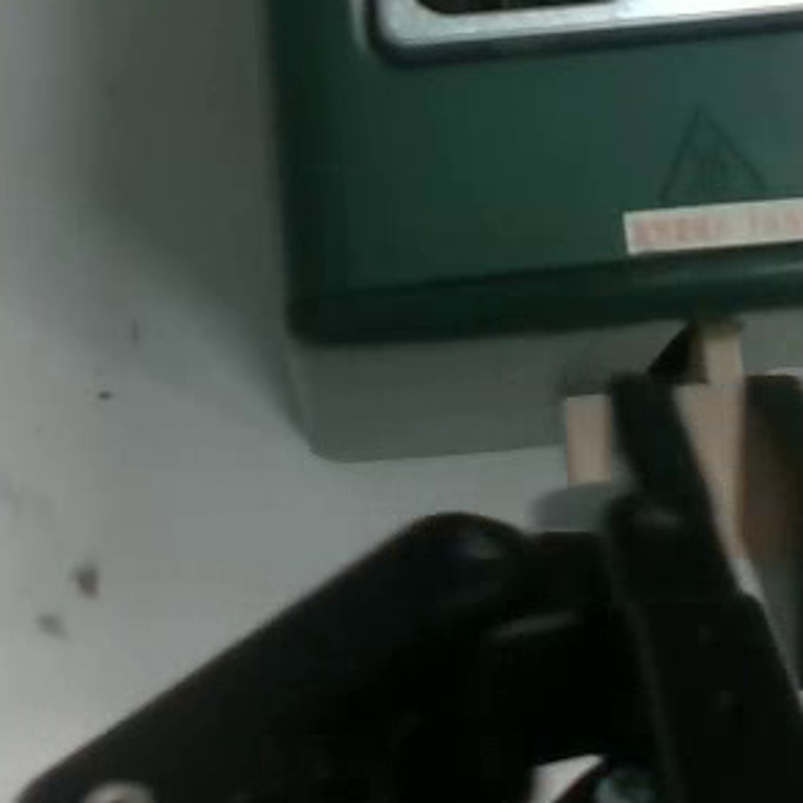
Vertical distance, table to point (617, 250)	157 mm
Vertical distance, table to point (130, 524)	0 mm
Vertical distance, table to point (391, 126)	158 mm
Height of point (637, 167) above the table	157 mm
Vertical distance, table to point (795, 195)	157 mm
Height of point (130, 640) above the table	0 mm
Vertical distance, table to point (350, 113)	159 mm
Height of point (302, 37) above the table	159 mm
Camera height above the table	396 mm
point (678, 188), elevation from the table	157 mm
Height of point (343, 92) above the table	159 mm
